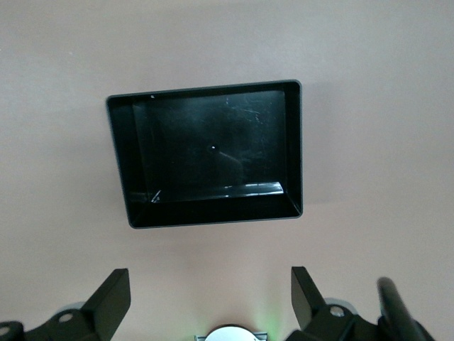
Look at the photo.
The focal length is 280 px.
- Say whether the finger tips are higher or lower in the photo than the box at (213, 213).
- lower
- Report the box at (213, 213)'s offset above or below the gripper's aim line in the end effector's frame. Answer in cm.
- down 6.2 centimeters
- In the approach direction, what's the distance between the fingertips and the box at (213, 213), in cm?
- 35.7 centimeters
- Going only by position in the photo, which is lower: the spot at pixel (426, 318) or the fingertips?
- the spot at pixel (426, 318)
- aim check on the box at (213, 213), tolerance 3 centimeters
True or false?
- false
